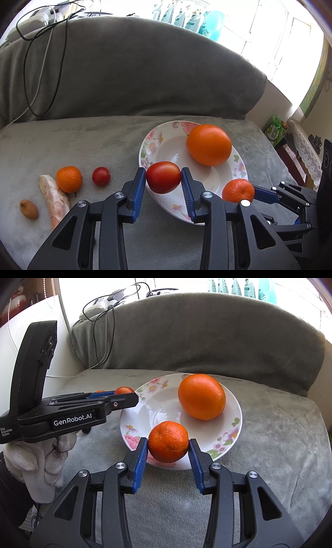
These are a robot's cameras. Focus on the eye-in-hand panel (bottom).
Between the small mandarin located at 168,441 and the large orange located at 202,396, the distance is 8 centimeters.
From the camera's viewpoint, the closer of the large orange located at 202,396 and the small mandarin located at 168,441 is the small mandarin.
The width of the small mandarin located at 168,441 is 4 centimeters.
